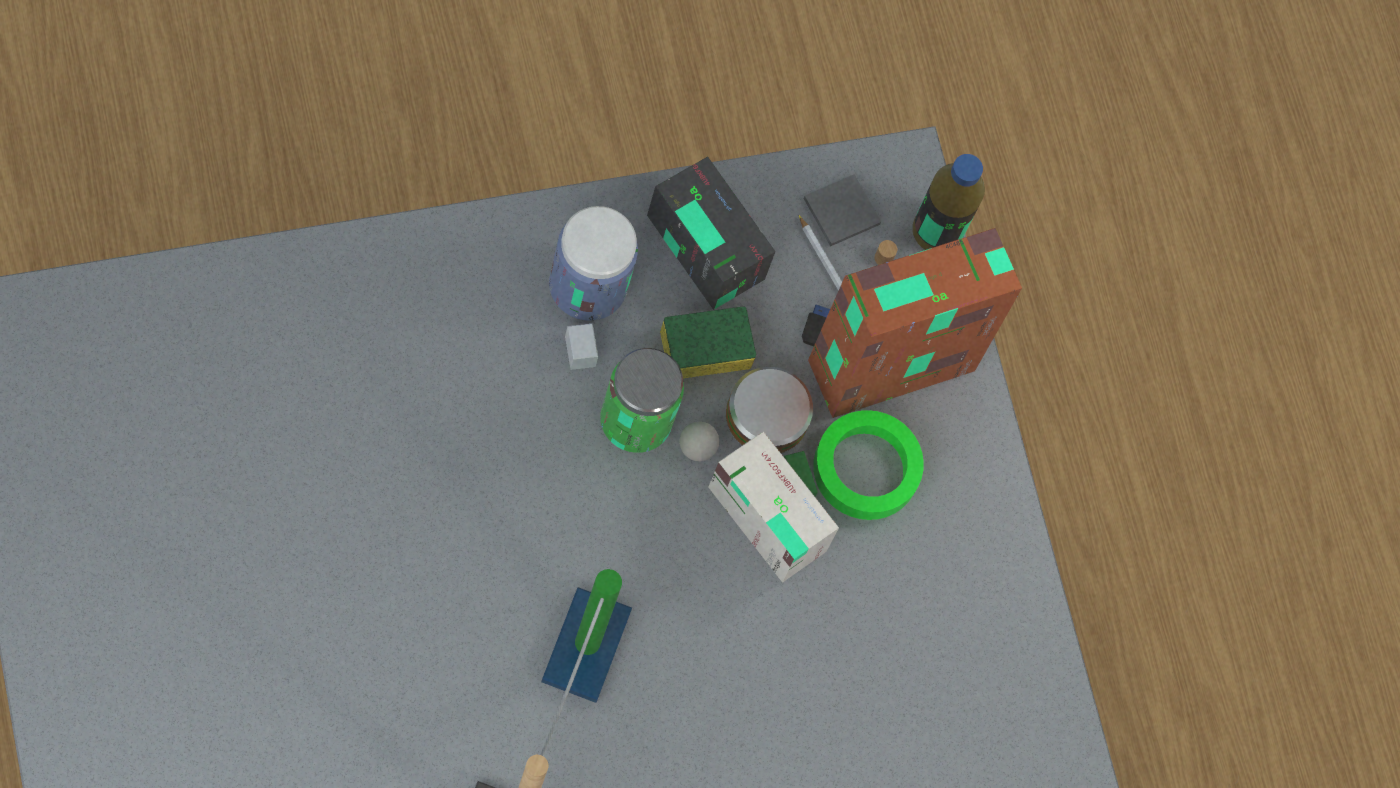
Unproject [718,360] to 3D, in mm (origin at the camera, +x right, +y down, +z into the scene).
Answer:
(19, -34, 3429)

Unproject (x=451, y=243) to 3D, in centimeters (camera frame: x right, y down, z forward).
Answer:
(-25.4, -15.4, 347.7)

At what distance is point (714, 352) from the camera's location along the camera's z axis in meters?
3.43

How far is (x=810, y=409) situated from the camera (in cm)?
342.6

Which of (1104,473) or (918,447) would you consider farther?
(1104,473)

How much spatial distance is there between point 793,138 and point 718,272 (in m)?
0.97

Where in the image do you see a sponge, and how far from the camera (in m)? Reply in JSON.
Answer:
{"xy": [709, 341], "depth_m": 3.435}

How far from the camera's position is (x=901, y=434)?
11.288 ft

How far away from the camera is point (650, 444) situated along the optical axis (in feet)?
11.15

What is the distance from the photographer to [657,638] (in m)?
3.36

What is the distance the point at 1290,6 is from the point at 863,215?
1.21m

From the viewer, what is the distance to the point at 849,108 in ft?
14.39

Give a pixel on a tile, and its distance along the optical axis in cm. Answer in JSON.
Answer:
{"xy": [842, 210], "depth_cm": 353.9}

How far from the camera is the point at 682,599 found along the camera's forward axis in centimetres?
337.4

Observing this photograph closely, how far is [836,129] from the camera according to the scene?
4.37 metres

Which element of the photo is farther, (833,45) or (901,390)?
(833,45)

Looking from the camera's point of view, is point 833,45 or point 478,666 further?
point 833,45

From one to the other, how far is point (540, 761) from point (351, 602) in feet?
1.38

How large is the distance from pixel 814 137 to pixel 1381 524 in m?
0.87
